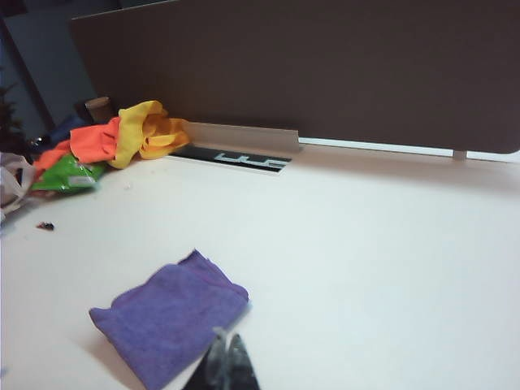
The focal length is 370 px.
### Camera view: the cloth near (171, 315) left or right of the gripper?
left

